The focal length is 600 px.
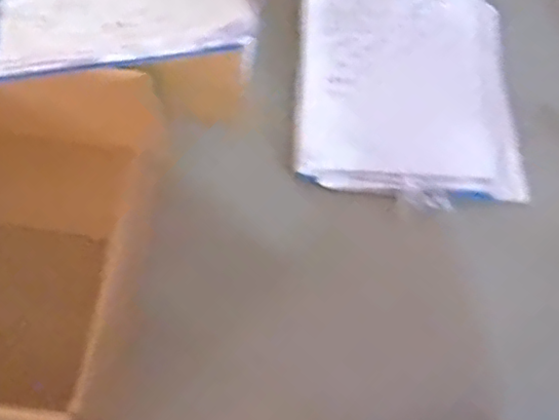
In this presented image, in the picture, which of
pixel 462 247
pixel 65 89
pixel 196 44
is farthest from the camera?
pixel 462 247

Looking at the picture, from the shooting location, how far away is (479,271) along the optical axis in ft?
2.165

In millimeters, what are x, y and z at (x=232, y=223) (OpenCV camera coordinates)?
(-53, 14, 660)

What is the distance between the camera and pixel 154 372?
0.653 meters

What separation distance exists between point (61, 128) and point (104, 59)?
17.6 cm

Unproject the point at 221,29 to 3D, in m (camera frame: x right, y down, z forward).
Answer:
(-0.048, -0.148, 0.485)

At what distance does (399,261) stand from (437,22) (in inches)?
12.12

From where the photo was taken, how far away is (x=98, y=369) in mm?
641

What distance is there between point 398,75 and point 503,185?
6.59 inches

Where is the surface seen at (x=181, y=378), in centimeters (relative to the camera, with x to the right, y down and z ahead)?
(-10.8, 18.2, 65.6)

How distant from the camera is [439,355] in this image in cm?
64.1

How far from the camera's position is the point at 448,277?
2.132 ft

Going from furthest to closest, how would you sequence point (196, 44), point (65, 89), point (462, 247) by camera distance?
point (462, 247), point (65, 89), point (196, 44)

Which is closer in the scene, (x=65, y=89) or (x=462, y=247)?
(x=65, y=89)

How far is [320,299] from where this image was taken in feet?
2.165

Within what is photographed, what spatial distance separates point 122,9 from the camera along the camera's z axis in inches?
20.25

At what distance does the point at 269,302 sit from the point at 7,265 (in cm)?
28.2

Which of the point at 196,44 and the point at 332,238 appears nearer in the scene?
the point at 196,44

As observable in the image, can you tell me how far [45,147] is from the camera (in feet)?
2.021

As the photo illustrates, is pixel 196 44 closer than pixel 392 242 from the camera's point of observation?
Yes

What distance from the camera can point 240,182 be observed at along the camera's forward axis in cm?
65.0

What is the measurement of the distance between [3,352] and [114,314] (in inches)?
4.65

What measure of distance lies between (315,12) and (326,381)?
1.426 feet
